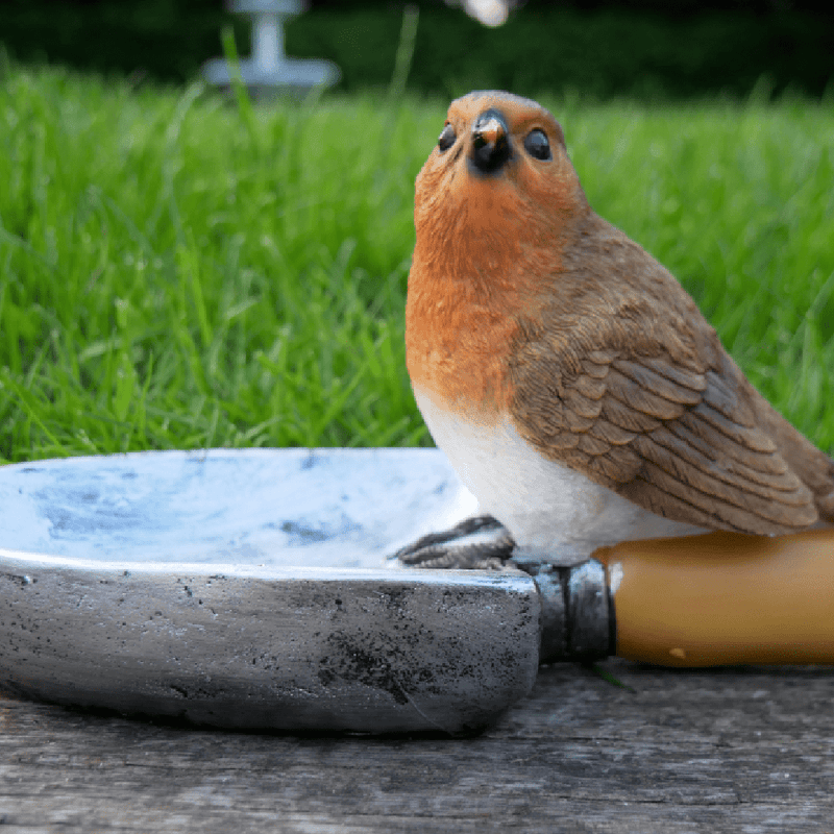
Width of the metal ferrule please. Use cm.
Approximately 1.9 cm.

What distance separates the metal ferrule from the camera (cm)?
It's 28.2 cm away.

